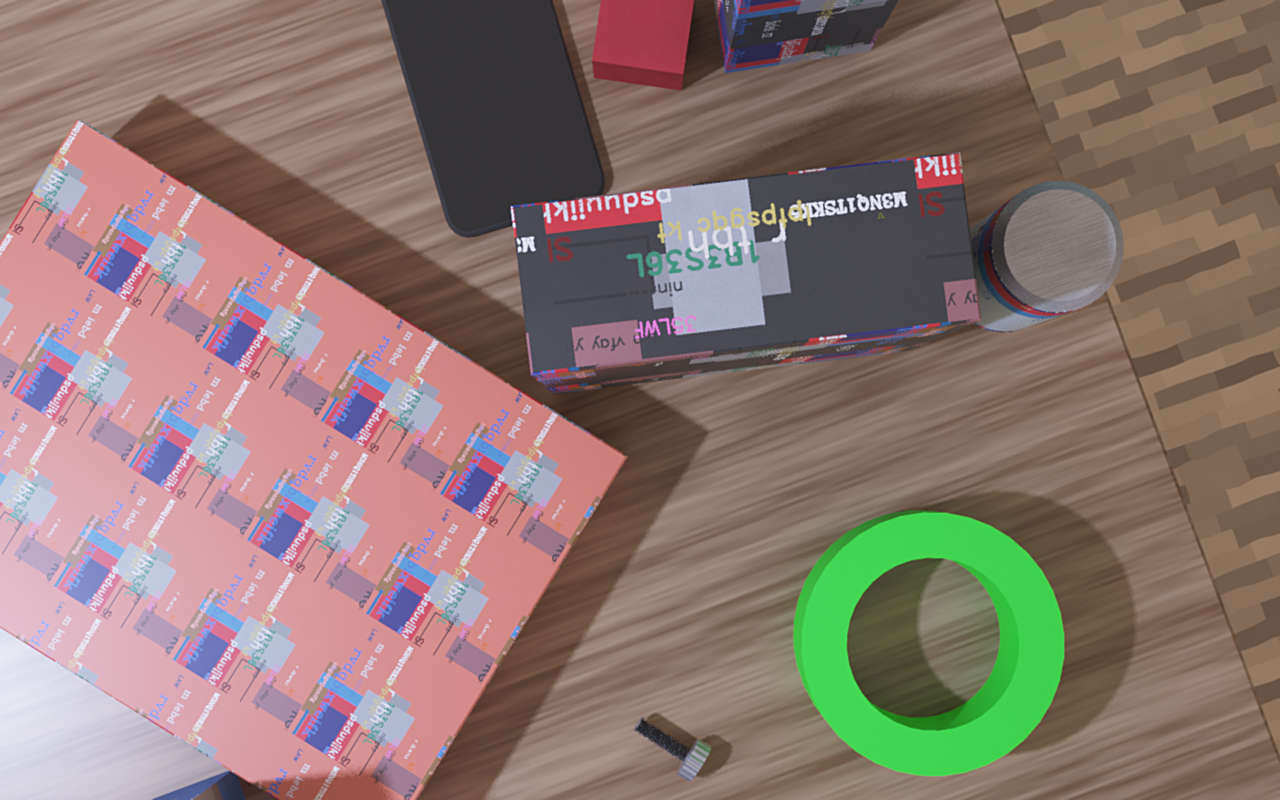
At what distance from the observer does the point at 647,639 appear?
96.1cm

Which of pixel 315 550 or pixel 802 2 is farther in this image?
pixel 315 550

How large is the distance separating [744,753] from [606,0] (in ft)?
1.145

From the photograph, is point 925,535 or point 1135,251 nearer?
point 925,535

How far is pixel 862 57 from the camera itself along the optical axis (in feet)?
3.182

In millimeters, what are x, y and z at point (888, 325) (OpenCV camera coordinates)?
(92, -27, 766)

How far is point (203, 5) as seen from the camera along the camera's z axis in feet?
3.184

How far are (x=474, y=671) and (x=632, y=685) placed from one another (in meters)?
0.089

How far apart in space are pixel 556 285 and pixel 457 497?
17.1 centimetres

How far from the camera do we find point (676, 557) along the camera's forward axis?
96.2 cm

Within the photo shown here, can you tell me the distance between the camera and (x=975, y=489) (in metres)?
0.963

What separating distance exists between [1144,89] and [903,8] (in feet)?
3.264

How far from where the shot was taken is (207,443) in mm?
908

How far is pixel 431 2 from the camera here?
0.962m

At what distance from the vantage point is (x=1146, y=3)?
1903 millimetres

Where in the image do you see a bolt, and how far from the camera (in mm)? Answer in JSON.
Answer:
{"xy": [676, 748], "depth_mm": 946}

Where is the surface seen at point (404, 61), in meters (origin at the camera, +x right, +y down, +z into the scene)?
(-0.109, -0.157, 0.961)

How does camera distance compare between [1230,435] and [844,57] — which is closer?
[844,57]
